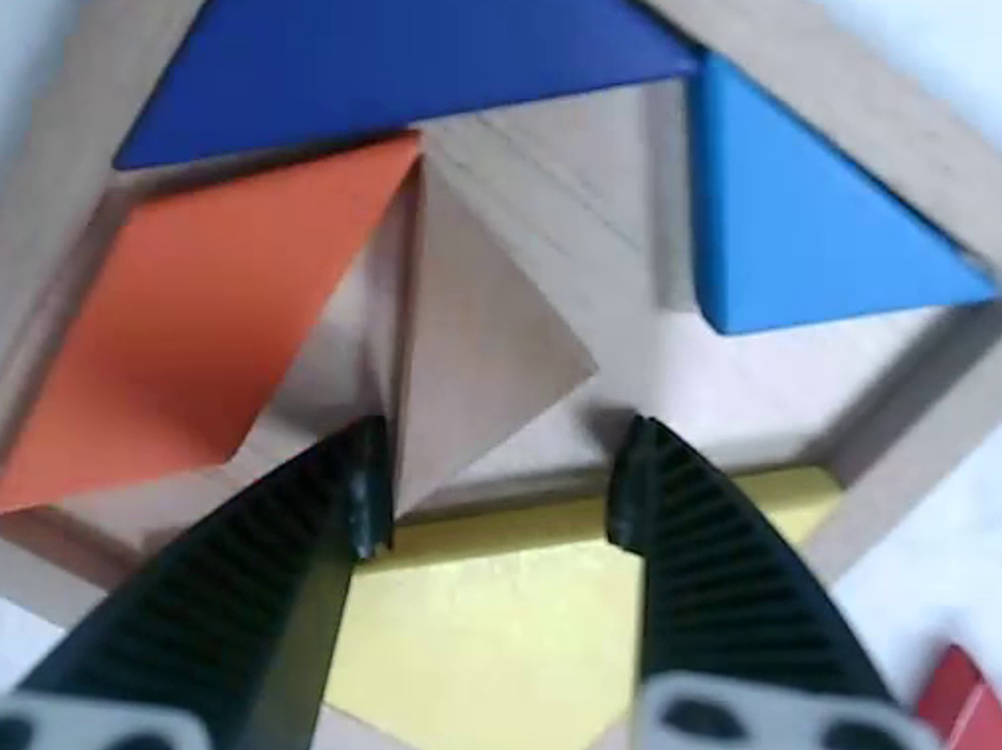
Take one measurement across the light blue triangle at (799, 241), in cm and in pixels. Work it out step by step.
Real span ≈ 2.5 cm
Opposite edges: (725, 335), (858, 167)
Span in pixels = √((858 − 725)² + (335 − 167)²) = 214 px
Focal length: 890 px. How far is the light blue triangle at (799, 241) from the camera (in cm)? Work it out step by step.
Distance from the camera = focal length × real span ÷ span in pixels = 890 × 2.5 ÷ 214 = 10.4 cm
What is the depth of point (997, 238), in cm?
11.2
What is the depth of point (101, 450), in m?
0.12
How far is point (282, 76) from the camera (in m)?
0.10
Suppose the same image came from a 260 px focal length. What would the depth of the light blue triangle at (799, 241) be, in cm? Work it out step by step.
Distance from the camera = focal length × real span ÷ span in pixels = 260 × 2.5 ÷ 214 = 3.0 cm
